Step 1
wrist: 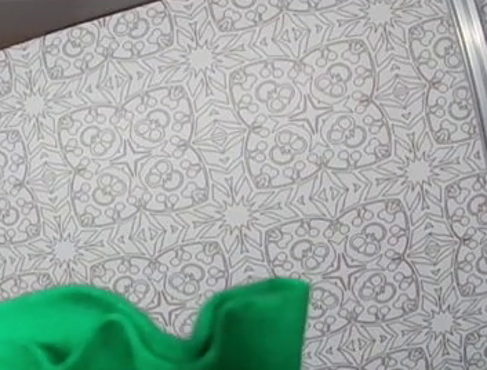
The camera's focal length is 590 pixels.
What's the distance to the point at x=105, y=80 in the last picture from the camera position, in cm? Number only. 72.3
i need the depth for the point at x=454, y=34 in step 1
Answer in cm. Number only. 68.2
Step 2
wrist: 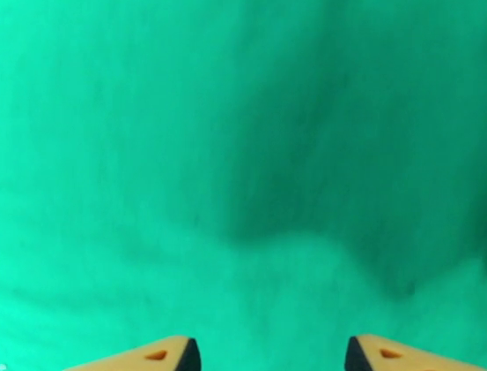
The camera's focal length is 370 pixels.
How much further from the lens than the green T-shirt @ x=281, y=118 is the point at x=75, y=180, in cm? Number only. 2.9
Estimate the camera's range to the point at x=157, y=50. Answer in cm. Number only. 13.2
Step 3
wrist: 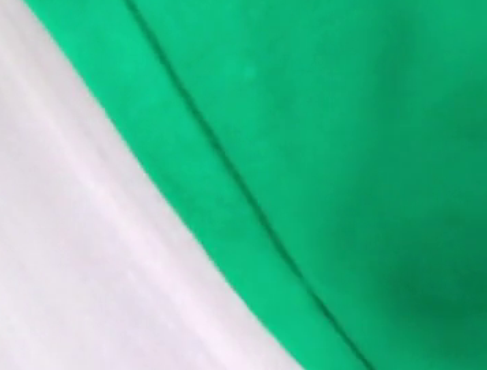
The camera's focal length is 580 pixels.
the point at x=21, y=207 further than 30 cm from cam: Nope
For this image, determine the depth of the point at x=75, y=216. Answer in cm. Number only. 14.2
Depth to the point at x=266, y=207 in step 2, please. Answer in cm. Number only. 12.9
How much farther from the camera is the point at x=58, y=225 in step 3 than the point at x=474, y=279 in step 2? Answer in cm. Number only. 3.3
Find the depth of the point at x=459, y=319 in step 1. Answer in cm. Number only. 72.5
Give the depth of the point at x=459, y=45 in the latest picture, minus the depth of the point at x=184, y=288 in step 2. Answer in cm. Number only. -3.6
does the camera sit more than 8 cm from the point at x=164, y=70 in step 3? Yep
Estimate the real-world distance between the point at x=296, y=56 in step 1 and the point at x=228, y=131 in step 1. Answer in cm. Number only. 12.5
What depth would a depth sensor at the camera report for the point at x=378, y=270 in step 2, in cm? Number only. 12.1
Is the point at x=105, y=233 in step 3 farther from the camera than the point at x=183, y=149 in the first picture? Nope
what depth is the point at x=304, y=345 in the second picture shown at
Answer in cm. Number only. 13.2
